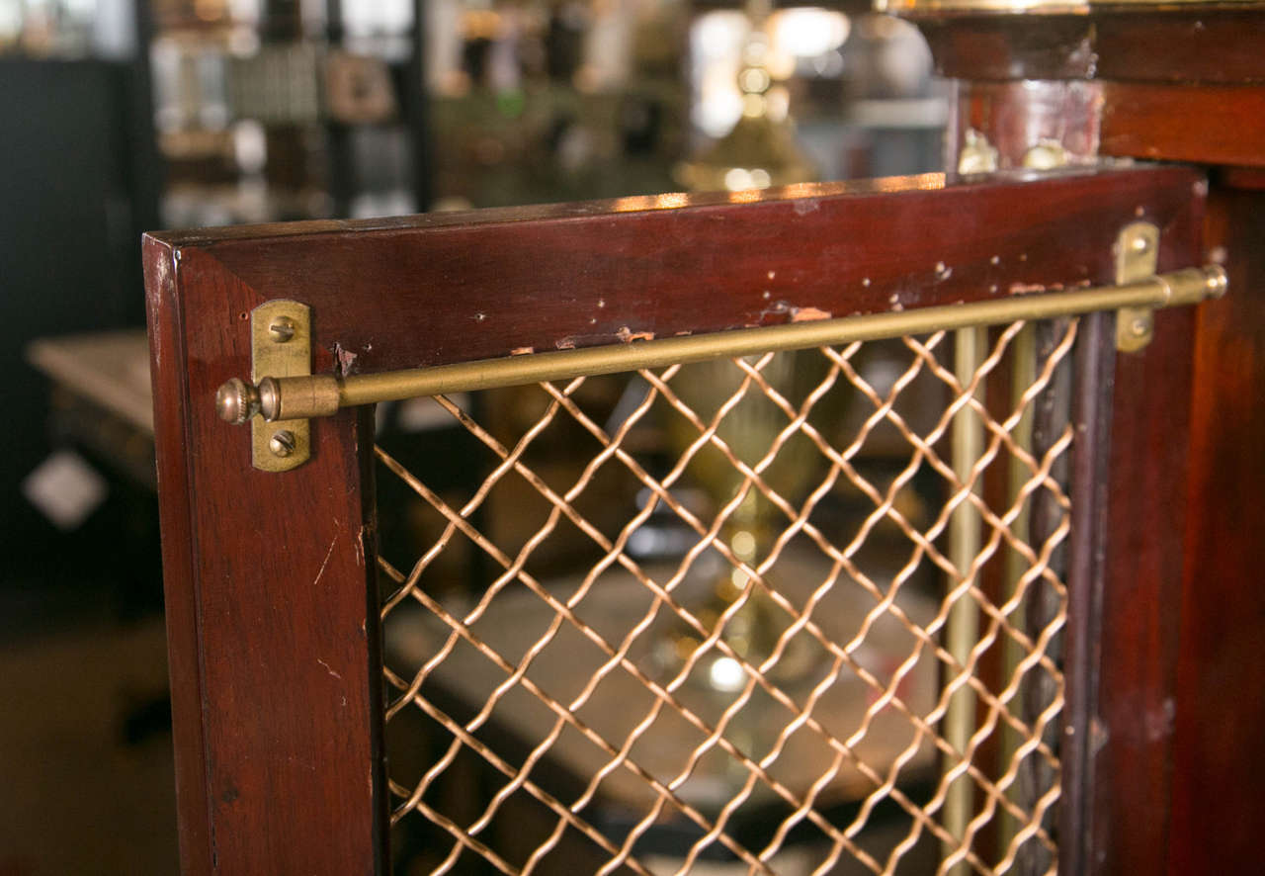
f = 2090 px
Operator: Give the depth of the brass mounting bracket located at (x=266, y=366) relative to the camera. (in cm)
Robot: 68.7 cm
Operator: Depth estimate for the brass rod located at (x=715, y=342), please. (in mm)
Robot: 761 mm
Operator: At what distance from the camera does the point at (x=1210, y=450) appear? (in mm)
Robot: 918 mm
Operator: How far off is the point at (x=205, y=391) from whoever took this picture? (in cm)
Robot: 67.7 cm
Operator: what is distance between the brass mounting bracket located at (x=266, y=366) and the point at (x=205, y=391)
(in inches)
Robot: 0.9 in
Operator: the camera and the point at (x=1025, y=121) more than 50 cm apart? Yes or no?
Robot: yes
